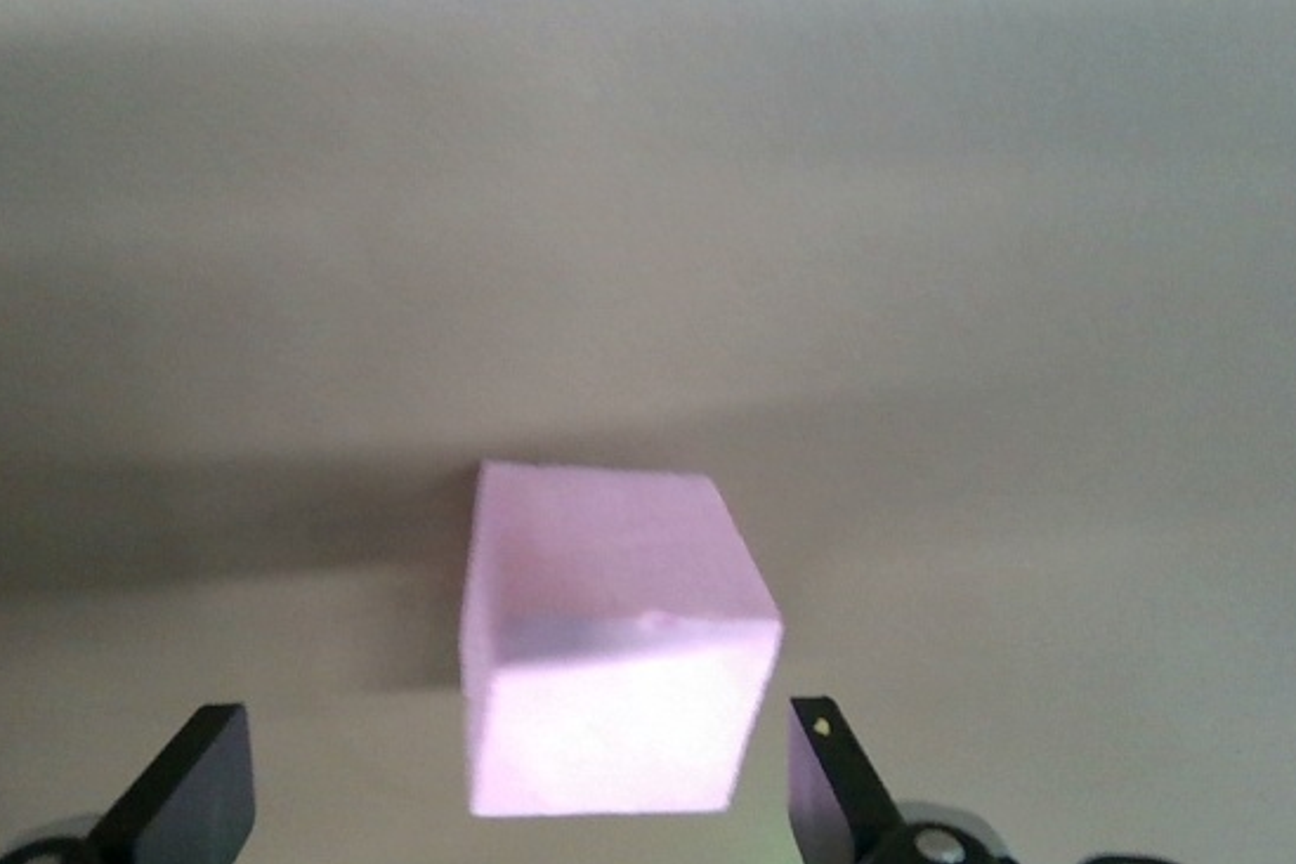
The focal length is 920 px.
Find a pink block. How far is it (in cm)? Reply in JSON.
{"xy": [619, 622], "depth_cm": 18.7}
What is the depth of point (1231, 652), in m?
0.313
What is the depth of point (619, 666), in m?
0.192
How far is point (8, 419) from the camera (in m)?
0.209
